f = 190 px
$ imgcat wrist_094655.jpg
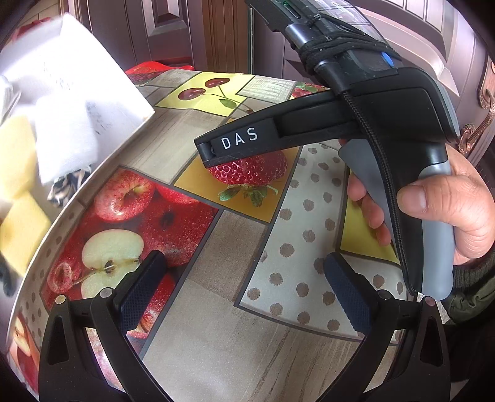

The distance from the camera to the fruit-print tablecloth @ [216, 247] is 11.8 centimetres.
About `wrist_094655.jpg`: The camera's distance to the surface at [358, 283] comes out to 7.2 centimetres.
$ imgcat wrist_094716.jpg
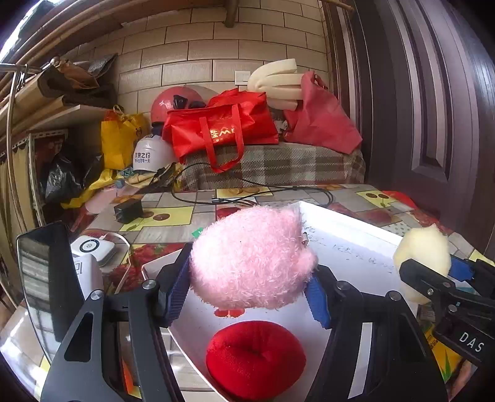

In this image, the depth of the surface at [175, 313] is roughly 7.1 centimetres.
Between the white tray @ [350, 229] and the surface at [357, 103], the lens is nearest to the white tray @ [350, 229].
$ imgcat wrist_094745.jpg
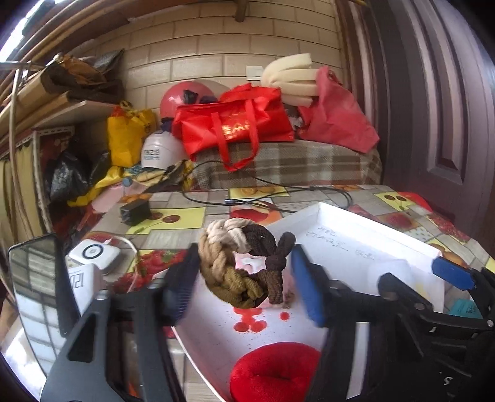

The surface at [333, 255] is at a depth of 25.4 centimetres.
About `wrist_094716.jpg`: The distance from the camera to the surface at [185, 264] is 9.4 centimetres.
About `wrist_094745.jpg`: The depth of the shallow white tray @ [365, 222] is 26.9 centimetres.
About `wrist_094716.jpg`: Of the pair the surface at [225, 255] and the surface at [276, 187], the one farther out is the surface at [276, 187].
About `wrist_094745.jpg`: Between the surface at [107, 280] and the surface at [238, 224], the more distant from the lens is the surface at [107, 280].
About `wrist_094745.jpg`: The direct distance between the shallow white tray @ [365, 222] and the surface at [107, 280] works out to 40.5 centimetres.
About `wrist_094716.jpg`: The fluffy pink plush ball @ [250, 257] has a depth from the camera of 8.9 centimetres.
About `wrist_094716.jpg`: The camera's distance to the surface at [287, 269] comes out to 8.5 centimetres.
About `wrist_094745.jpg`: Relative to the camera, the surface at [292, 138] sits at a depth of 65.9 centimetres.
